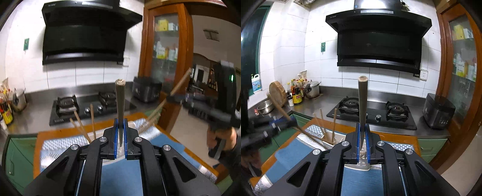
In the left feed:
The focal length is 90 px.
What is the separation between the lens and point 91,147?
6.6 cm

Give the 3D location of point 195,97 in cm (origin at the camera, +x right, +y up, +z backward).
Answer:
(16.8, 0.0, -16.1)

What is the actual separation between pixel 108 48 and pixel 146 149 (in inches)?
39.22

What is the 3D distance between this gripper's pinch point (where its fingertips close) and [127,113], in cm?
62.0

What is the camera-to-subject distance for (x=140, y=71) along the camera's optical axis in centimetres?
127.0

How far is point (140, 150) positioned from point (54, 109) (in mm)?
818

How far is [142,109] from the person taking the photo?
81.7cm

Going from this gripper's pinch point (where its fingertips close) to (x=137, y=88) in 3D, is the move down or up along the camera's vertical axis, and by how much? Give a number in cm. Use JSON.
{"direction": "up", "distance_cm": 13.3}

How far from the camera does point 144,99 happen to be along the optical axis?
93.6cm

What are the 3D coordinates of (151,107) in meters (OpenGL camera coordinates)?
(0.288, -0.101, -0.869)

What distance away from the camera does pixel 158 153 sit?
2.57 inches

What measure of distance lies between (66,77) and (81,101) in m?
0.311

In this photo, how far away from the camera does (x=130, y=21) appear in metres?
0.665

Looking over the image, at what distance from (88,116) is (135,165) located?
48.6 centimetres

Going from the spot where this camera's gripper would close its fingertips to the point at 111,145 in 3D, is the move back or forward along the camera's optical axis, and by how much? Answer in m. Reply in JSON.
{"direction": "back", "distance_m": 0.056}

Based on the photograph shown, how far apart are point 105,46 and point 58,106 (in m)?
0.734

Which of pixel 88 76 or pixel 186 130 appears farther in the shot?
pixel 186 130

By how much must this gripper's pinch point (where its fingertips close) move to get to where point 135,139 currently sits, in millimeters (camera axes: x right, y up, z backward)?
(14, -3, 52)

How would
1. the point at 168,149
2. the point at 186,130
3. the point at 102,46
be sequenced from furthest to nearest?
the point at 186,130 > the point at 102,46 > the point at 168,149

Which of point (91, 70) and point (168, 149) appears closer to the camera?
point (168, 149)

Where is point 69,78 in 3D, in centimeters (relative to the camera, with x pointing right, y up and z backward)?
(-54.8, 20.5, -86.3)

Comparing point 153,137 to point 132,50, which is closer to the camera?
point 153,137

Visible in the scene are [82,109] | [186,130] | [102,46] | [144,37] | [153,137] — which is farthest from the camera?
[186,130]

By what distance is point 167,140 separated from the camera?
0.437 m

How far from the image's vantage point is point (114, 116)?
0.687 metres

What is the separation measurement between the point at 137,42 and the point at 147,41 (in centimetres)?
14.2

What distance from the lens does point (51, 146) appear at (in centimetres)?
31.3
